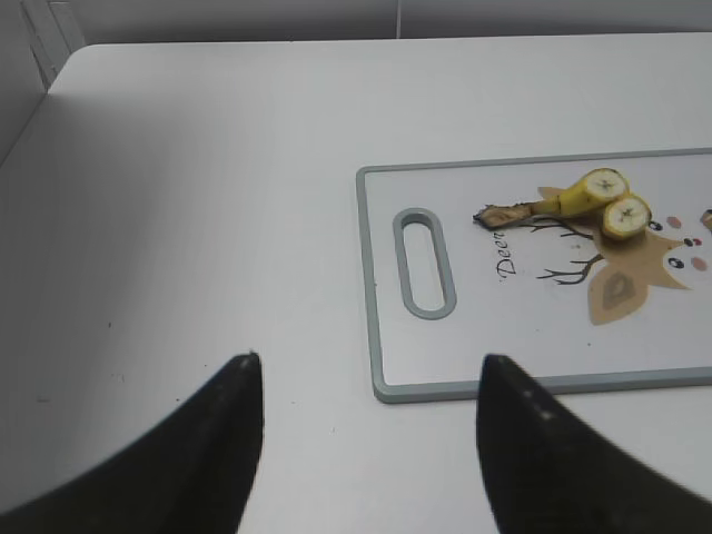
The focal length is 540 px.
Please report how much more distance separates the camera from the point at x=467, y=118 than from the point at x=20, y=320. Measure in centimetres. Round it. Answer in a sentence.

I'd say 14 centimetres.

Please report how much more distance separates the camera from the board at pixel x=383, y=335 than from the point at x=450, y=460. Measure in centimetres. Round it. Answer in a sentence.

I'd say 5 centimetres.

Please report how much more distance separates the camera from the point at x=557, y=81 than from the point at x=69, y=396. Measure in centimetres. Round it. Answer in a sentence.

I'd say 22 centimetres.

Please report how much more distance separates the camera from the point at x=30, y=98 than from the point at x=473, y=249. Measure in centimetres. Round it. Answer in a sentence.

I'd say 14 centimetres.

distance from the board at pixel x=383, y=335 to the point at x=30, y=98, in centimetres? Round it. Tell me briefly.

About 46 centimetres, straight-line.

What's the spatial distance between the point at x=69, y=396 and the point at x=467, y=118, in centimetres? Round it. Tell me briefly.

About 42 centimetres, straight-line.

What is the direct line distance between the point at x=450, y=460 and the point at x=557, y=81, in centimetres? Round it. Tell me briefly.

Around 43 centimetres.

